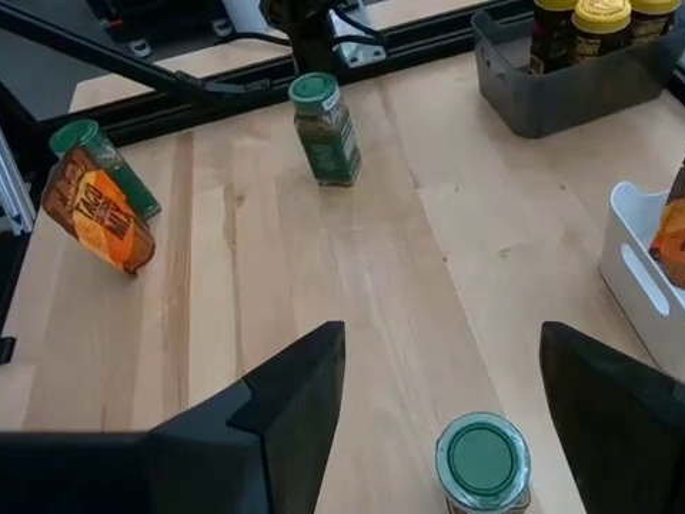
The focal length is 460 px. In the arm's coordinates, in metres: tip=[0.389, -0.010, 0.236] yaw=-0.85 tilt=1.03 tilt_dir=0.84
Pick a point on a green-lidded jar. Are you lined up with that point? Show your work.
Green-lidded jar: at (480, 449)
Going straight down, the gripper lands at: (476, 472)
Offset right in the picture: about 0.003 m
Offset up in the picture: about 0.011 m
Picture right, in the arm's axes = (cos(yaw), sin(yaw)) = (cos(-0.85), sin(-0.85)) = (0.660, -0.751)
Picture up, in the arm's axes = (-sin(yaw), cos(yaw)) = (0.751, 0.660)
Move = offset right * picture right + offset up * picture up = 0.003 * (0.660, -0.751) + 0.011 * (0.751, 0.660) = (0.010, 0.005) m
New position = tip + move = (0.389, -0.010) + (0.010, 0.005) = (0.399, -0.005) m
Length of the move = sqrt(0.010^2 + 0.005^2) = 0.011 m
Lined up (within 0.02 m)? 0.011 < 0.02, so yes
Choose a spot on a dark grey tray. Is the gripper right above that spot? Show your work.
Dark grey tray: at (550, 102)
Going straight down, the gripper lands at: (476, 472)
Offset right in the picture: about 0.100 m
Offset up in the picture: about 0.342 m
Picture right, in the arm's axes = (cos(yaw), sin(yaw)) = (cos(-0.85), sin(-0.85)) = (0.660, -0.751)
Picture up, in the arm's axes = (-sin(yaw), cos(yaw)) = (0.751, 0.660)
Move = offset right * picture right + offset up * picture up = 0.100 * (0.660, -0.751) + 0.342 * (0.751, 0.660) = (0.323, 0.151) m
New position = tip + move = (0.389, -0.010) + (0.323, 0.151) = (0.712, 0.141) m
Length of the move = sqrt(0.323^2 + 0.151^2) = 0.357 m
Lined up (within 0.02 m)? 0.357 >= 0.02, so no
